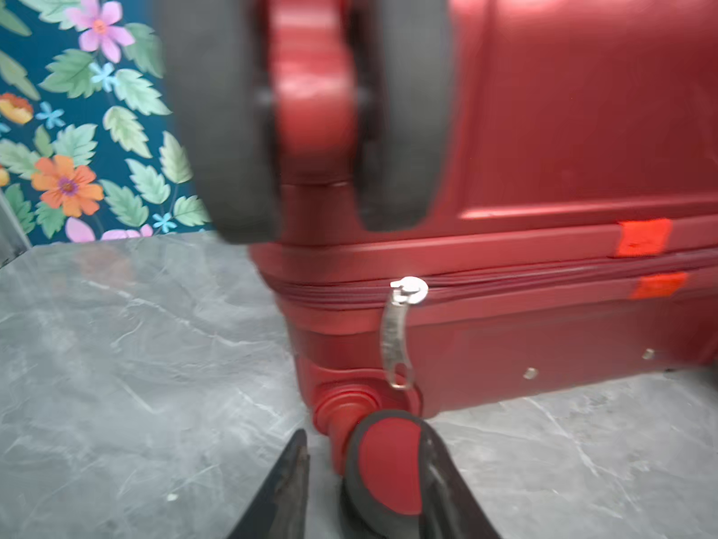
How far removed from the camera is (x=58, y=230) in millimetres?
485

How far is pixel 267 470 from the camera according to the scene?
0.191 meters

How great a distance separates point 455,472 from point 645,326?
0.699 ft

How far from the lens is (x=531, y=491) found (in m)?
0.176

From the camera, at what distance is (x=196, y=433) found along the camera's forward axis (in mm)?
212

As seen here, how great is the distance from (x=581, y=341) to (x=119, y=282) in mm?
475

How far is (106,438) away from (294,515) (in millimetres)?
216

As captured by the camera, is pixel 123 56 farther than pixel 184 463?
Yes

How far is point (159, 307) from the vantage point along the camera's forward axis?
0.330 meters

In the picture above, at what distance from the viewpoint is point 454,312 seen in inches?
6.00

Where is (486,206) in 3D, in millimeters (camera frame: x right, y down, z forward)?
(56, -26, 130)

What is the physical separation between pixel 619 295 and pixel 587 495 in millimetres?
114

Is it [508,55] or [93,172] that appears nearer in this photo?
[508,55]

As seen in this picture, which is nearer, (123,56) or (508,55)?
(508,55)

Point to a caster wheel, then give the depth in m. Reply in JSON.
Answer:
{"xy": [389, 466], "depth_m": 0.144}

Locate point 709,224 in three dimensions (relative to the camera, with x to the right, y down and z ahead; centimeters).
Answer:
(18.3, -2.2, 15.1)

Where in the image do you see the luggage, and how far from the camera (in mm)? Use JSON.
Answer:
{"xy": [605, 117], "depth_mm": 119}

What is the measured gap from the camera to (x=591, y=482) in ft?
0.590

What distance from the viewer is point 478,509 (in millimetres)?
61
